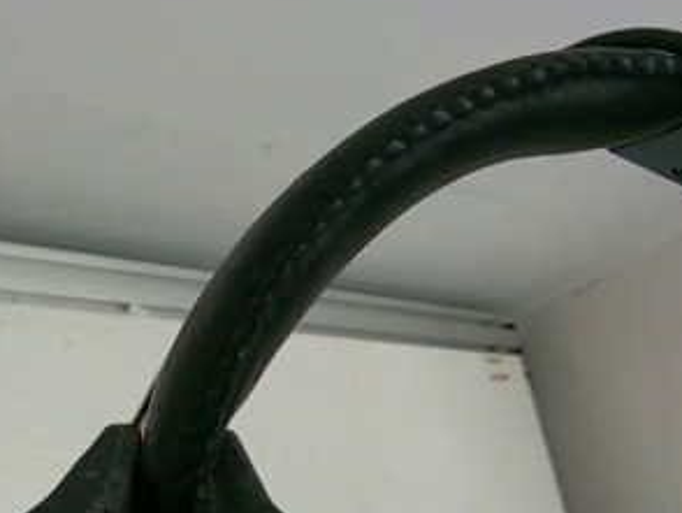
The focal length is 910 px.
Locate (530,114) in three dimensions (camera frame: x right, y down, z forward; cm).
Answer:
(2.5, -1.9, 13.2)

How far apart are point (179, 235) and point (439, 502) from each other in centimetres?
34.3

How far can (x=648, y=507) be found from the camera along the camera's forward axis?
0.984m

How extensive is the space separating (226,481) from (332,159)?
4.5cm

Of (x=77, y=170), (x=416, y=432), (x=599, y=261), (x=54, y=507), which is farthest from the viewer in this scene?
(x=599, y=261)

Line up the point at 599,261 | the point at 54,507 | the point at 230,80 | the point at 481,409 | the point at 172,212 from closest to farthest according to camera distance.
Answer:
the point at 54,507
the point at 230,80
the point at 172,212
the point at 481,409
the point at 599,261

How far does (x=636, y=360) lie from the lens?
40.02 inches

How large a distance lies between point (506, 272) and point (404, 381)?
18.2 cm

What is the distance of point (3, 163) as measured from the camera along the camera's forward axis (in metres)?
0.609

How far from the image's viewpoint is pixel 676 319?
0.991m

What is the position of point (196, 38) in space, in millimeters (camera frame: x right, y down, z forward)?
(-89, -131, 556)

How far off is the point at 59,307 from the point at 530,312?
61.6cm

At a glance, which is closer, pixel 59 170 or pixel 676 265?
pixel 59 170

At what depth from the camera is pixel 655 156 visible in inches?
6.21

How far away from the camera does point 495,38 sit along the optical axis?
25.08 inches

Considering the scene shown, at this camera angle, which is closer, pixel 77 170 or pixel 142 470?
pixel 142 470

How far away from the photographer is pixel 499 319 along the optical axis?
3.505ft

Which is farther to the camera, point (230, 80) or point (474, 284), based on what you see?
point (474, 284)

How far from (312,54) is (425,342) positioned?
42.6 cm

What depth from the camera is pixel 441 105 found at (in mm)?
128

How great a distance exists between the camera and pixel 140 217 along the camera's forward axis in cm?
71.5

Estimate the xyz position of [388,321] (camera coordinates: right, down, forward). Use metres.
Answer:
(0.045, 0.066, 0.923)

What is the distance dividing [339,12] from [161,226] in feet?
0.815
